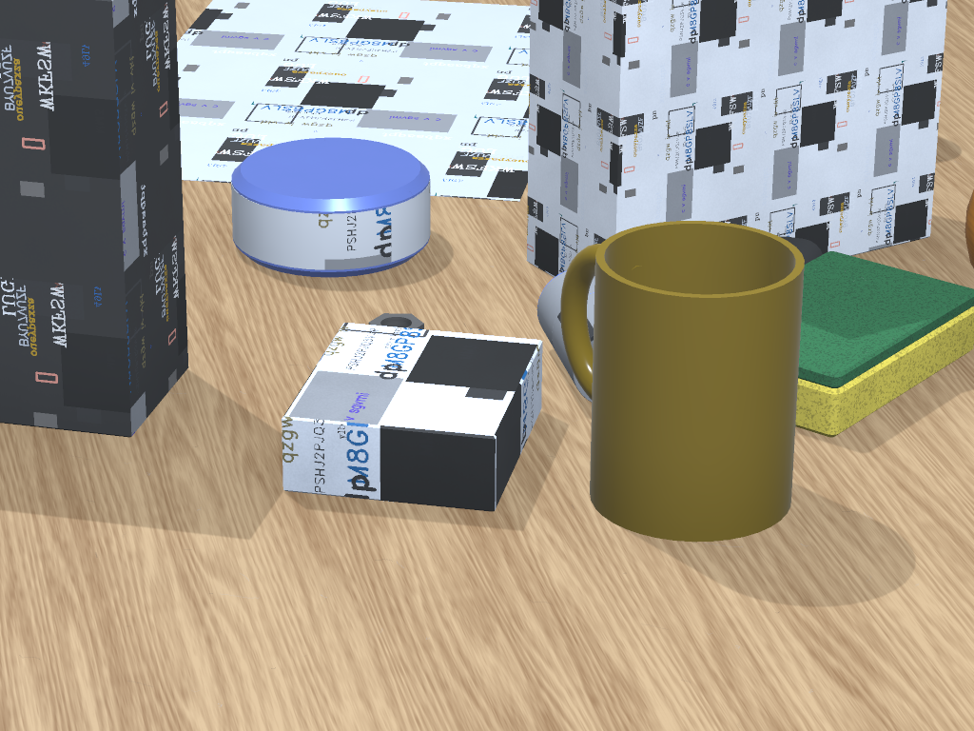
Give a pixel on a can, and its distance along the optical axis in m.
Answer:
[330, 207], 1.228 m

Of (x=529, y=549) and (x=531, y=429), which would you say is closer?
(x=529, y=549)

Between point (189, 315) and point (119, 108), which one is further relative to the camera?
point (189, 315)

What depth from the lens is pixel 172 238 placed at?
1119mm

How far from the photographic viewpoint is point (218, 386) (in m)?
1.140

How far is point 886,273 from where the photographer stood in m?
1.181

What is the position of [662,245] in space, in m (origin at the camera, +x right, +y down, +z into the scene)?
(0.062, -0.043, 1.051)

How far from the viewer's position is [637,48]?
45.97 inches

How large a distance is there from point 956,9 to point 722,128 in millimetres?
439

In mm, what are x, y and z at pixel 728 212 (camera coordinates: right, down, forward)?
(100, -63, 1223)

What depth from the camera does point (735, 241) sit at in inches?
41.27

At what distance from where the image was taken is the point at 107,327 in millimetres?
1080

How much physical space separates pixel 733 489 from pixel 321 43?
587 mm

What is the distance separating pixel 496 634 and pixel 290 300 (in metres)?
0.294

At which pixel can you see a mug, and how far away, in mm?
(689,376), 998 mm

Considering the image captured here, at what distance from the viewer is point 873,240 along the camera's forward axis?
4.175 feet

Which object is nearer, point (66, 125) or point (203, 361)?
point (66, 125)

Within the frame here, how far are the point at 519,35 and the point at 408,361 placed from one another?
0.495 metres

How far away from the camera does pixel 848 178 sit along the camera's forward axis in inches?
49.30
